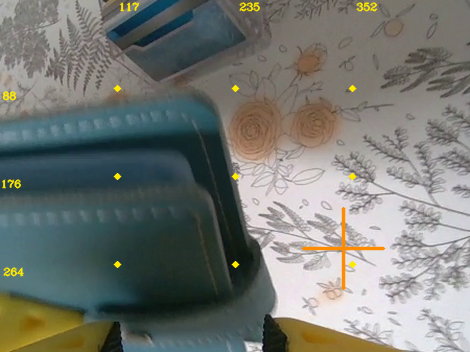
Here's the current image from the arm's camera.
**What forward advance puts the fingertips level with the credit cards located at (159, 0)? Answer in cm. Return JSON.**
{"value_cm": 20.6}

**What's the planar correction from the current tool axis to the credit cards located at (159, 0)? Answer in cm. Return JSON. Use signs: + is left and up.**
{"left_cm": 1.7, "up_cm": 6.7}

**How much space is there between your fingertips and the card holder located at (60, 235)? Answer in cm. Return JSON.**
{"value_cm": 4.2}

